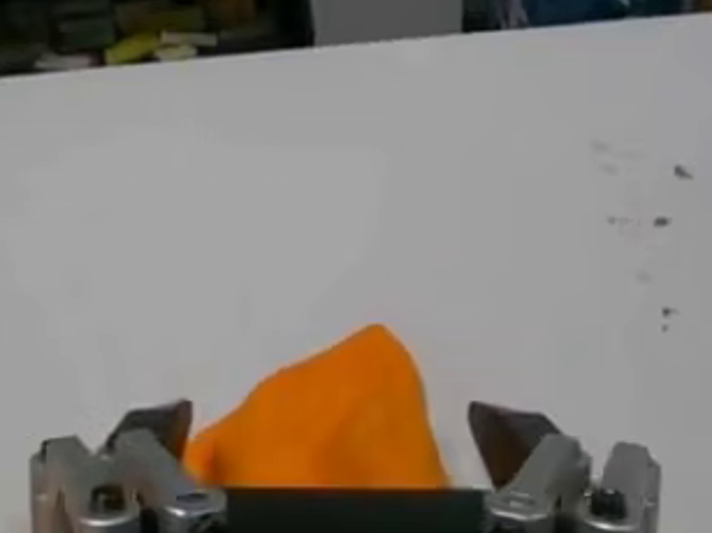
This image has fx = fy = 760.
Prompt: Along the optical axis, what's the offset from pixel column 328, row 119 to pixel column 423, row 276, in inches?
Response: -2.9

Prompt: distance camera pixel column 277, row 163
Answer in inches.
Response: 13.3

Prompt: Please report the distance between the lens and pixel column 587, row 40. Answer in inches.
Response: 15.1

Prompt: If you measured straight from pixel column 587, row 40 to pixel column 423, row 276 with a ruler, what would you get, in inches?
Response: 7.0

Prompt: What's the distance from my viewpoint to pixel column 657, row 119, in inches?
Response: 13.1

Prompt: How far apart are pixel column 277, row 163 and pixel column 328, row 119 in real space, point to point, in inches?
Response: 1.5

